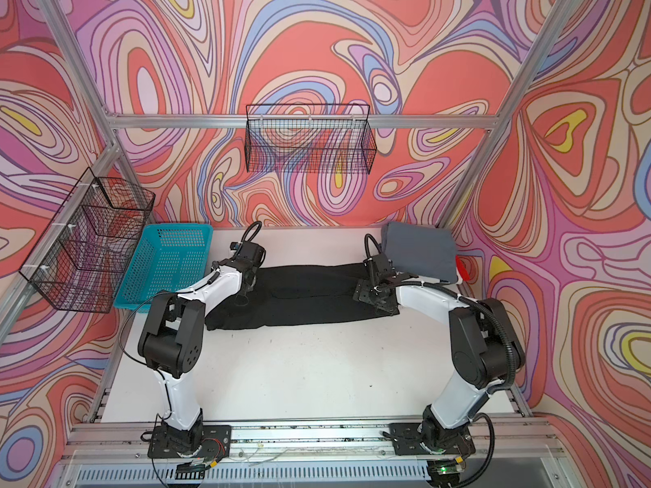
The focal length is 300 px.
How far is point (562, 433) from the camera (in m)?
0.740
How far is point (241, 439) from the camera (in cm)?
75.9
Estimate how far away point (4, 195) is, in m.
0.602
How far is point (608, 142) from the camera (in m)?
0.622
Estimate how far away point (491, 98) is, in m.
0.908
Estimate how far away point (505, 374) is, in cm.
49.3
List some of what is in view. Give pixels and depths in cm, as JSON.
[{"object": "black t shirt", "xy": [286, 293], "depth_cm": 102.2}, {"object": "red folded t shirt", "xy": [464, 273], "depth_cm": 105.5}, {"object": "aluminium base rail", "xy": [84, 442], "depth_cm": 75.8}, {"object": "aluminium frame crossbar", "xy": [113, 120], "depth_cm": 91.1}]
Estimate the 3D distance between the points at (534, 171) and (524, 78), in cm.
26.4
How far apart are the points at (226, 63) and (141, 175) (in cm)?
50.0
